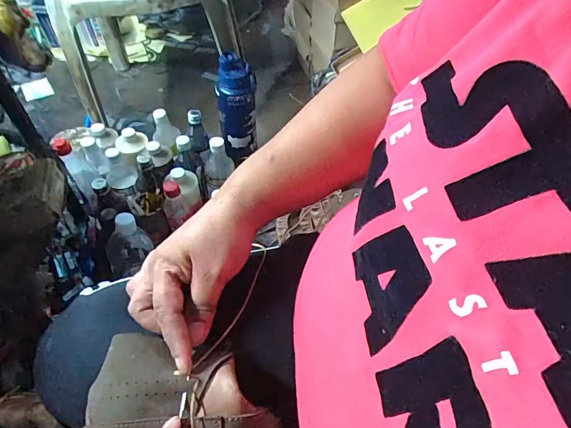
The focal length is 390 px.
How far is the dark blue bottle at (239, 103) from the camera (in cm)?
94.3
